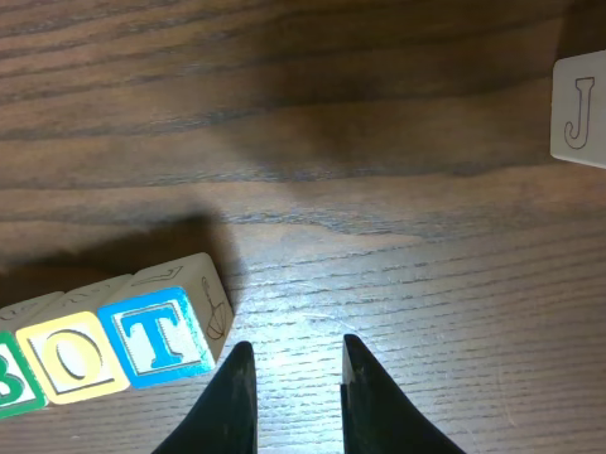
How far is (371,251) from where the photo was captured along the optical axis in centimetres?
14.6

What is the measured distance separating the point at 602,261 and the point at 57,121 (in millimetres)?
194

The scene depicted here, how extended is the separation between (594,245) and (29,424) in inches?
9.26

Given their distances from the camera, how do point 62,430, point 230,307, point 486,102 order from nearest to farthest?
point 486,102 < point 230,307 < point 62,430

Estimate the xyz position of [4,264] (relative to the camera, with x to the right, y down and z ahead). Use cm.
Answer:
(-11.6, 1.4, 15.3)

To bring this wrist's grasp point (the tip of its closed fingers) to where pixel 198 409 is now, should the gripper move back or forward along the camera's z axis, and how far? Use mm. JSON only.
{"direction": "back", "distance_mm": 30}

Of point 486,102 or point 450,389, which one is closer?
point 486,102

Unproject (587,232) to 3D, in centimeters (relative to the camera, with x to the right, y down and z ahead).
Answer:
(9.6, 0.2, 14.1)

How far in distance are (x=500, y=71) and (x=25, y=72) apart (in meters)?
0.16

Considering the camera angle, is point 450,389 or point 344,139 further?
point 450,389

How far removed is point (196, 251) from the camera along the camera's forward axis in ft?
0.49

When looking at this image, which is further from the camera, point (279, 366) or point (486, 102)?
point (279, 366)

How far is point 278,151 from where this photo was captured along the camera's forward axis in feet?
0.45

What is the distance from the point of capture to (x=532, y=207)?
0.14 metres

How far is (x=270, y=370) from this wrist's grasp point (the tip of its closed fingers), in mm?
70

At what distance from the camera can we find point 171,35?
12.9 cm

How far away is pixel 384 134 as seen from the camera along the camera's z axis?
13.5 cm

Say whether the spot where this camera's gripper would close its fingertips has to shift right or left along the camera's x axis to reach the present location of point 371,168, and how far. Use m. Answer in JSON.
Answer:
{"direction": "right", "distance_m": 0.027}

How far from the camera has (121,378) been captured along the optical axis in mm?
128

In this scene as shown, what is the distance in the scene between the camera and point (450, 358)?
0.16 meters

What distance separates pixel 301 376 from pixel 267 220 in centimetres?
6.4

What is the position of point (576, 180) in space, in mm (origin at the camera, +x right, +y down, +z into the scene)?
(90, -15, 137)

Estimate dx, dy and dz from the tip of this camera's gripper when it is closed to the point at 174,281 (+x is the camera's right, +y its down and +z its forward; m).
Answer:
(-0.036, -0.017, 0.030)

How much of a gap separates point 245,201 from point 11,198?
0.09 meters

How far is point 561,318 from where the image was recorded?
0.15 meters

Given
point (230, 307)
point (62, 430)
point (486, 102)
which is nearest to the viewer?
point (486, 102)

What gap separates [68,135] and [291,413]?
0.14 meters
